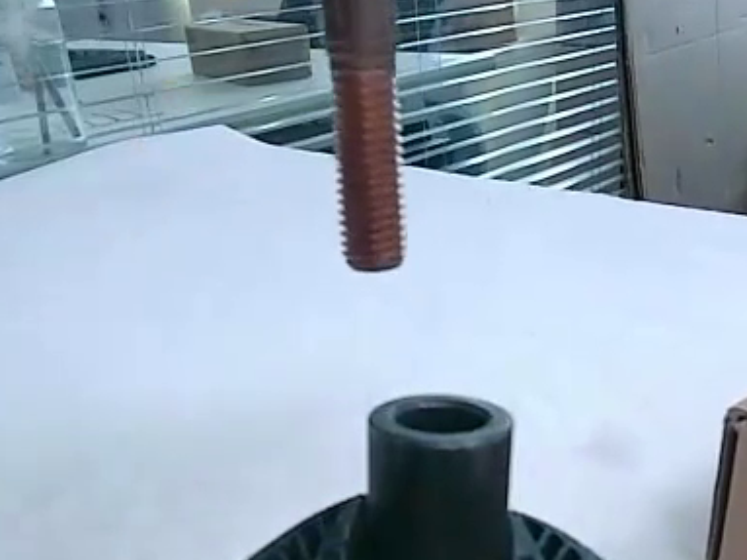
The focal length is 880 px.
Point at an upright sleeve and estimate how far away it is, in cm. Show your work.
Position in the image: (437, 504)
Edge pixels: (363, 540), (511, 544)
Size in the image = sqrt((511 - 363)^2 + (544 - 540)^2) = 148 px
Real size: about 2.1 cm
Distance from the camera = focal length * real size / size in the image = 880 * 2.1 / 148 = 12.5 cm
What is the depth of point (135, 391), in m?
0.29
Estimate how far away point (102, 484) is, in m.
0.24
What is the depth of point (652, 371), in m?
0.30
